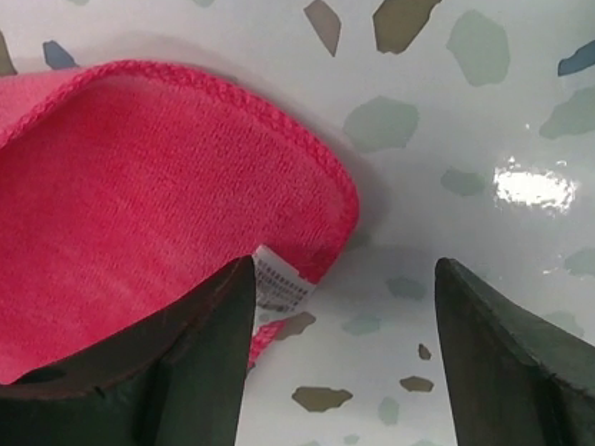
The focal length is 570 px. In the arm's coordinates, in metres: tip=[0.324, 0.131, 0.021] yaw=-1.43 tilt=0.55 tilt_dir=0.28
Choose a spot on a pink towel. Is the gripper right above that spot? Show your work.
Pink towel: pixel (56, 203)
Where the gripper would land: (347, 252)
Error right in the picture ≈ -0.082 m
Error up in the picture ≈ 0.015 m
Picture right, in the arm's axes = (cos(yaw), sin(yaw)) = (cos(-1.43), sin(-1.43)) = (0.140, -0.990)
Picture up, in the arm's axes = (-sin(yaw), cos(yaw)) = (0.990, 0.140)
Move = error right · picture right + error up · picture up = -0.082 · (0.140, -0.990) + 0.015 · (0.990, 0.140) = (0.003, 0.083) m
Target = tip + move = (0.324, 0.131) + (0.003, 0.083) = (0.327, 0.214) m
Length of the move = √(0.003² + 0.083²) = 0.083 m
Lined up (within 0.02 m)? 0.083 ≥ 0.02, so no
